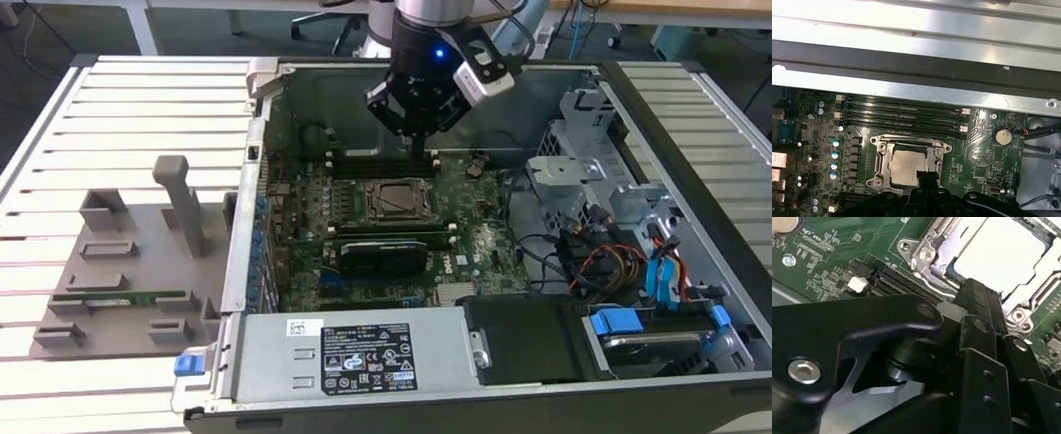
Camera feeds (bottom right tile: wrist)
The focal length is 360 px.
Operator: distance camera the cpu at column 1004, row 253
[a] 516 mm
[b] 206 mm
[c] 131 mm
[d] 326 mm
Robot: [b]
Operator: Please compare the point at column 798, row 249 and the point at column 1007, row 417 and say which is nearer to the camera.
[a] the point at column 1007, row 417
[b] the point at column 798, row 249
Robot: [a]
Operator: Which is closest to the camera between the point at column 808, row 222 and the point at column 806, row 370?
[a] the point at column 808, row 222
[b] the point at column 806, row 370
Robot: [b]
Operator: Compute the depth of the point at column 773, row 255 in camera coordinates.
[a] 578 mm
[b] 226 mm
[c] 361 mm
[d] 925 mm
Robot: [b]
